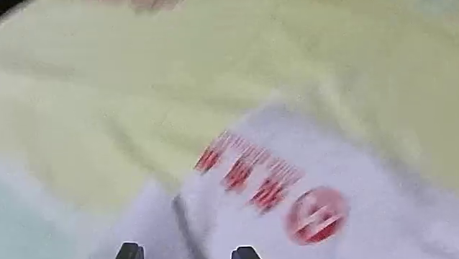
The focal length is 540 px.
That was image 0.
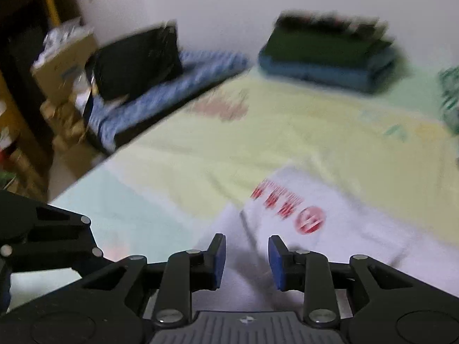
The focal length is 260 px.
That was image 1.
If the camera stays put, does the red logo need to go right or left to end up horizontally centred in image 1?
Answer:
Left
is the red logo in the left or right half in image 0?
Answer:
Right
